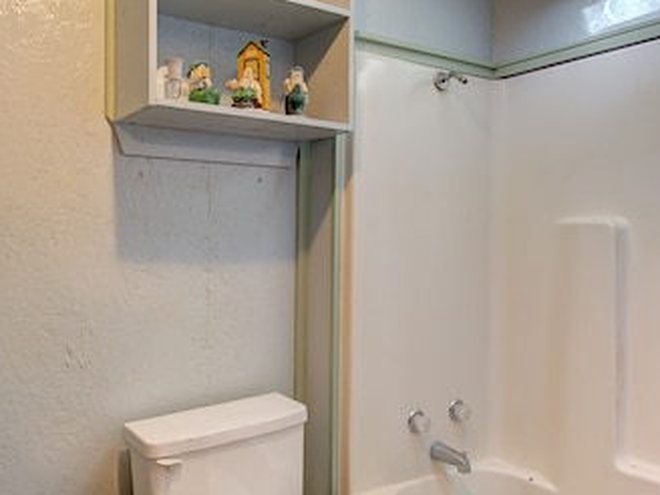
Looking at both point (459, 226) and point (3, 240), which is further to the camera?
point (459, 226)

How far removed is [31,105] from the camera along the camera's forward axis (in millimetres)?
1244

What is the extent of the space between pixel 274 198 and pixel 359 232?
29 centimetres

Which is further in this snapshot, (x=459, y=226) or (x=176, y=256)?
(x=459, y=226)

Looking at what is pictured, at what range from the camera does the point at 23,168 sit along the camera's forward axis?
48.9 inches

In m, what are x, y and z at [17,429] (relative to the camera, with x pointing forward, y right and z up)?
(1.26, -0.80, -0.47)

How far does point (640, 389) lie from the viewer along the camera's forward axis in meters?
1.87

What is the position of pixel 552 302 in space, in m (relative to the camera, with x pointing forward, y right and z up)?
(2.03, 0.74, -0.19)

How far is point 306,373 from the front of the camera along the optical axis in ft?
5.94

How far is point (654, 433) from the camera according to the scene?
6.05ft

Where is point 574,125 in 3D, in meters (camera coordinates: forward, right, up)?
(1.99, 0.80, 0.42)

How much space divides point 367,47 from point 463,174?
603mm

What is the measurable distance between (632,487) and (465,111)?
51.8 inches

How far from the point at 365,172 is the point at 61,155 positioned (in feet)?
3.04

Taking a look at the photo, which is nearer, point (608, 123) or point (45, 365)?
point (45, 365)

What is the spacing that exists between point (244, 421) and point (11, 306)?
685 mm

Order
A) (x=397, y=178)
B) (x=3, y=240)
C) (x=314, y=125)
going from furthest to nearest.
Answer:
1. (x=397, y=178)
2. (x=314, y=125)
3. (x=3, y=240)

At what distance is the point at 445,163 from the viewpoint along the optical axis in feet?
6.59

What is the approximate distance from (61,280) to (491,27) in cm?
186

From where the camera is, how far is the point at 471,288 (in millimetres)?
2110

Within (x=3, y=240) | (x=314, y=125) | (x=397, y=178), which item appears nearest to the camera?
(x=3, y=240)

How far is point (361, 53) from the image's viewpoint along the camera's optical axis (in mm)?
1754

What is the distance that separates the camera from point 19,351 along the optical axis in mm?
1258
